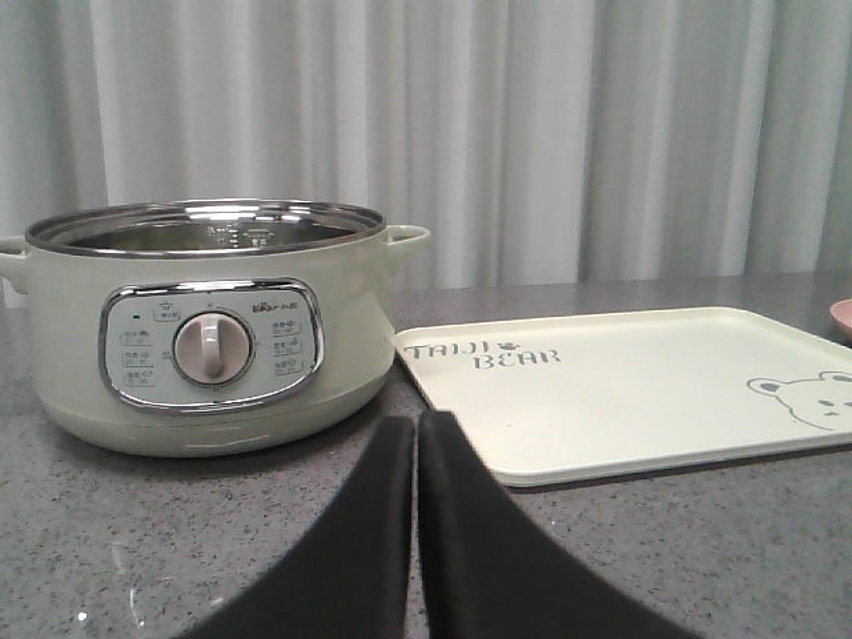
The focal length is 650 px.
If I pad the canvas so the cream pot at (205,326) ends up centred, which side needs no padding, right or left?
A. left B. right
B
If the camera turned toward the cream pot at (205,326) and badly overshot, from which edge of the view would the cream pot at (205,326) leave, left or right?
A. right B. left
A
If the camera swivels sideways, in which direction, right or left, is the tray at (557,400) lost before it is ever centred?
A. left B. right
A
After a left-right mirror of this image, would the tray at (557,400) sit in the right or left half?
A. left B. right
A
